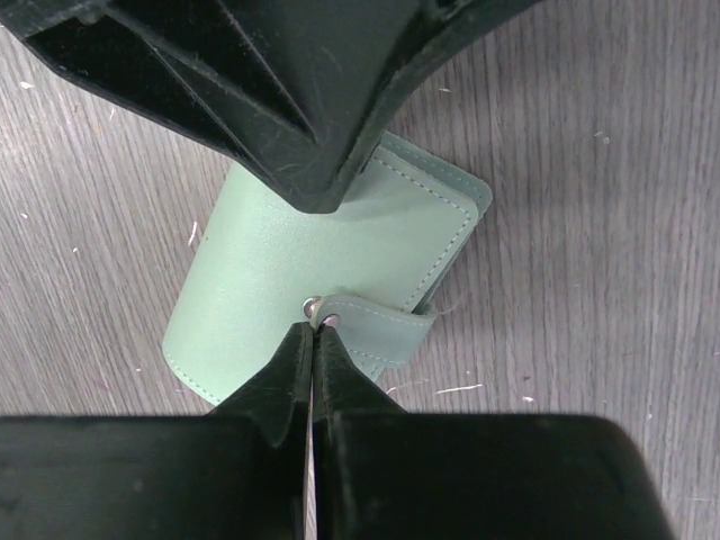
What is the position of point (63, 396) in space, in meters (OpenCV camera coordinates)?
(-0.136, 0.058, 0.211)

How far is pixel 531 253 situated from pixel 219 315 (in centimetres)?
10.3

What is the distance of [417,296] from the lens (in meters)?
0.147

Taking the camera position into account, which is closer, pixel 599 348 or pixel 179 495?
pixel 179 495

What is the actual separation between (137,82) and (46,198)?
0.120 meters

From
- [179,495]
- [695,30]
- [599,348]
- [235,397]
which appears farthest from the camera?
[599,348]

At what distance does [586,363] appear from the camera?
175 mm

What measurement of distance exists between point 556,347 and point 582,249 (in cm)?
3.6

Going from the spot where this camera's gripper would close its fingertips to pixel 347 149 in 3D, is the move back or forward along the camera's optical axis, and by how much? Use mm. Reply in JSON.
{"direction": "back", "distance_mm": 52}

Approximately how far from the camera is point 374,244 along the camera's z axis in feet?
0.465

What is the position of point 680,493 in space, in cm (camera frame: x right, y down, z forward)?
(12.0, 8.4, 19.0)

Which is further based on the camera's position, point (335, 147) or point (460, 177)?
point (460, 177)

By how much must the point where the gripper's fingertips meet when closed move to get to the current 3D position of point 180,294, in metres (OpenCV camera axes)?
(-0.048, -0.011, 0.019)

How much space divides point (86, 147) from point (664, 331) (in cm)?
20.8

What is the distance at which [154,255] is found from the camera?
0.179 metres

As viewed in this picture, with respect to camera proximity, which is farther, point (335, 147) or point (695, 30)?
point (695, 30)

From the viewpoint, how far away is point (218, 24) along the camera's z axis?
73 millimetres

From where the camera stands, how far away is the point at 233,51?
77mm

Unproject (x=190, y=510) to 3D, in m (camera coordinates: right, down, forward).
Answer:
(-0.011, 0.015, 0.029)

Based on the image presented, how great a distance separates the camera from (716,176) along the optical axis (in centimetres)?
14.8

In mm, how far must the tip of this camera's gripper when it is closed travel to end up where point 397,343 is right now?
28

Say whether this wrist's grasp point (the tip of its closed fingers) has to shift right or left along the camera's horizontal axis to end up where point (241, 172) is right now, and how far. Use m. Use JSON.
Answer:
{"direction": "left", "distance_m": 0.021}

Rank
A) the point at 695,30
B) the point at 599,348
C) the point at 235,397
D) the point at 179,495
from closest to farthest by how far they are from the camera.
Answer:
the point at 179,495 → the point at 235,397 → the point at 695,30 → the point at 599,348

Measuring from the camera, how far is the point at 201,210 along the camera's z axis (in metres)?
0.170

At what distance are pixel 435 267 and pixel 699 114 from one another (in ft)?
0.275

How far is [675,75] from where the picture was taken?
0.459ft

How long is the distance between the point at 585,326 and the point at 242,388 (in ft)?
0.413
